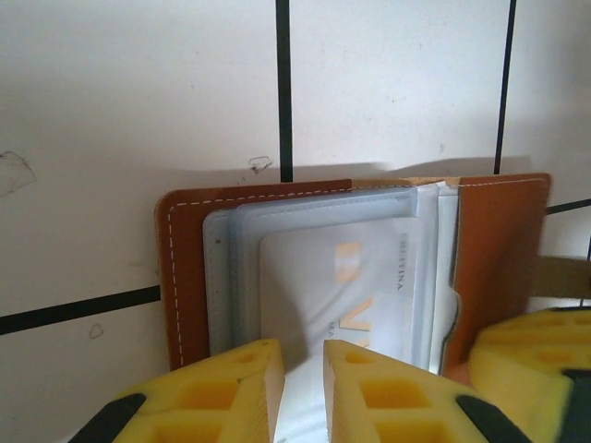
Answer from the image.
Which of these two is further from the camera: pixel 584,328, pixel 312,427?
pixel 584,328
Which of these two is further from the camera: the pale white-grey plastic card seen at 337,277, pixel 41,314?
the pale white-grey plastic card seen at 337,277
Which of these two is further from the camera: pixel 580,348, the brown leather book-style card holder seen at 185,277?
pixel 580,348
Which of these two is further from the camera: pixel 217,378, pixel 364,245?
pixel 364,245
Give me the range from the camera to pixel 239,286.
8.8 cm
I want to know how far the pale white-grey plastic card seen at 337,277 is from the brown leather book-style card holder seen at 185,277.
4.0 cm
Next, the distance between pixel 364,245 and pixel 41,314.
8.0 cm
